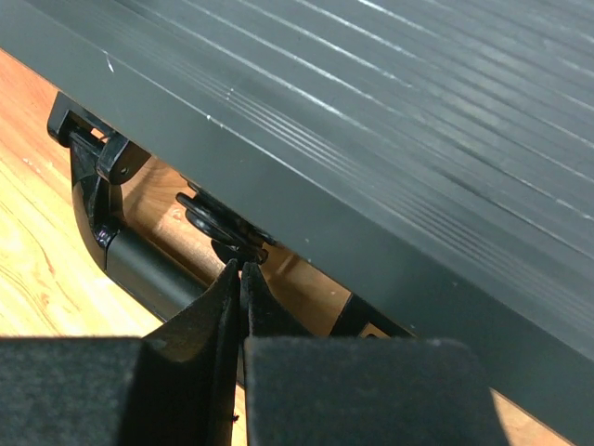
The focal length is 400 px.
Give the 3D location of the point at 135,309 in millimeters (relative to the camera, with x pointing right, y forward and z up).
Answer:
(-71, 171, -38)

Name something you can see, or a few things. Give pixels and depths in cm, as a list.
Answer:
- small black latch [227, 232]: 11.8 cm

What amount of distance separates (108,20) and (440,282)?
0.264 ft

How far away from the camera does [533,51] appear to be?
6.6 centimetres

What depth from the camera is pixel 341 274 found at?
2.83 inches

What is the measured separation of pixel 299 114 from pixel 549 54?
4.0cm

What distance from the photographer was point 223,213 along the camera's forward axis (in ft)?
0.384

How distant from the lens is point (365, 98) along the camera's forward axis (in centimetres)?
6.9

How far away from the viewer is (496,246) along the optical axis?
0.208ft

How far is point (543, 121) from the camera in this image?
0.065 metres

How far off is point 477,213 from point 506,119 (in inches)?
0.62

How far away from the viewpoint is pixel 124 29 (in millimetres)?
77

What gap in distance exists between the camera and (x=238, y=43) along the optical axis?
7.3 centimetres

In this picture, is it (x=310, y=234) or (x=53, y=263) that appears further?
(x=53, y=263)

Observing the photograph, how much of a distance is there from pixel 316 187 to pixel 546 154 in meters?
0.035

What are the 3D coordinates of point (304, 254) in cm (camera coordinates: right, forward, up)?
(0.1, 7.4, -0.6)

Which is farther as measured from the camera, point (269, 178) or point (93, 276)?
point (93, 276)

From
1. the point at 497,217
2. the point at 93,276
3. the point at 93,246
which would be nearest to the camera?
the point at 497,217
